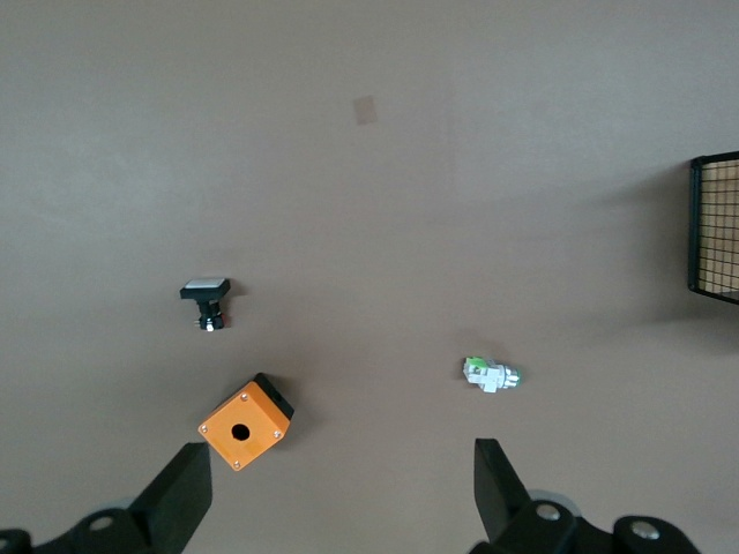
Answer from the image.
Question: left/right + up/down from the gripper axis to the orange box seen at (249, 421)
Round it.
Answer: left: 13 cm / down: 13 cm

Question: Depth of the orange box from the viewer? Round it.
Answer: around 51 cm

